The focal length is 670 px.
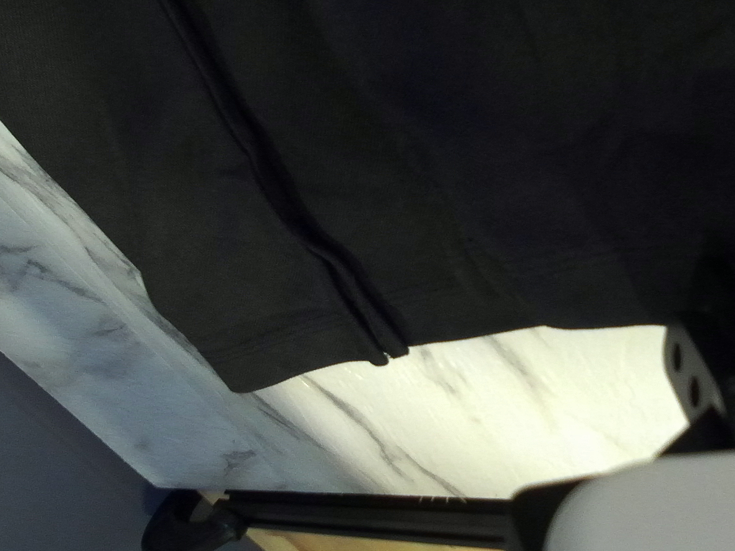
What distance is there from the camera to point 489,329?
0.220 metres

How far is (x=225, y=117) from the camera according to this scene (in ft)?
0.677

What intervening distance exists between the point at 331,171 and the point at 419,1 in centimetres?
6.4

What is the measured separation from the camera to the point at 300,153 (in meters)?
0.208

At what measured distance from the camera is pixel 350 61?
171 mm

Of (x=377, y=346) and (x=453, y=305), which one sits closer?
(x=453, y=305)

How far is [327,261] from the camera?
22.6 centimetres

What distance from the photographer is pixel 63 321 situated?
1.269 feet

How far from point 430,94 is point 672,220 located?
6.6 cm

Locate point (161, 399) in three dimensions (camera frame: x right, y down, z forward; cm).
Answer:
(-11.6, 7.1, 39.9)

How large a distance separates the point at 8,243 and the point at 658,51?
318 mm

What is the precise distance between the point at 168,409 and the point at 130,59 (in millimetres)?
244

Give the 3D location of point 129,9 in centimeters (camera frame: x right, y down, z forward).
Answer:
(-6.4, -7.3, 20.0)

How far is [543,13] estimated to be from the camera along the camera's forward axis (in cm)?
14.4

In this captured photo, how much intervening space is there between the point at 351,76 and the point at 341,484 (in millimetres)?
256

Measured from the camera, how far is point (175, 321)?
0.912ft

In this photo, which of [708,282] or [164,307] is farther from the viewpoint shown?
[164,307]

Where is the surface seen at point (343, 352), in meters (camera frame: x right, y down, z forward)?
(-0.009, 0.029, 0.251)

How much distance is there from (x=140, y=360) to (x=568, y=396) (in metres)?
0.240

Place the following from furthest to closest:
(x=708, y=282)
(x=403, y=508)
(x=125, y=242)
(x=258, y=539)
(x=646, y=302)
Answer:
(x=258, y=539) → (x=403, y=508) → (x=125, y=242) → (x=646, y=302) → (x=708, y=282)

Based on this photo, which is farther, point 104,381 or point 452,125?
point 104,381

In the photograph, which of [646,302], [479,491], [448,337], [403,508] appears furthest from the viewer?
[403,508]

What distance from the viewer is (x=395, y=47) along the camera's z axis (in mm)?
164
